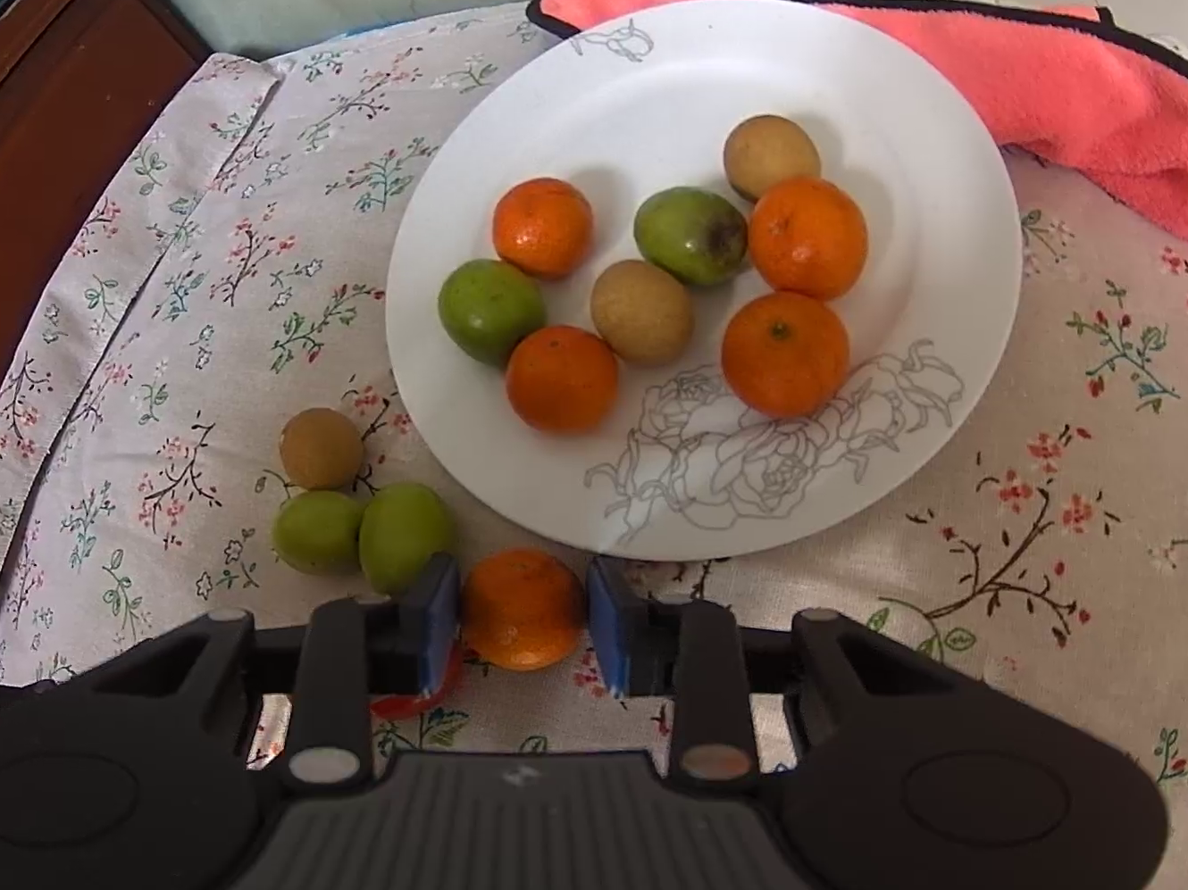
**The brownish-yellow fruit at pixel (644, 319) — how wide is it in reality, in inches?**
1.1 in

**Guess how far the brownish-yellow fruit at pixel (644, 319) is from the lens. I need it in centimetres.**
17.0 cm

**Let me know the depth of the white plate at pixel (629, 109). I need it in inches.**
8.9 in

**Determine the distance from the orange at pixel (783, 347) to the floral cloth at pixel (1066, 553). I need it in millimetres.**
97 mm

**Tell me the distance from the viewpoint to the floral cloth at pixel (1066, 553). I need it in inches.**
4.9 in

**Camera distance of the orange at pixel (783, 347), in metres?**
0.146 m

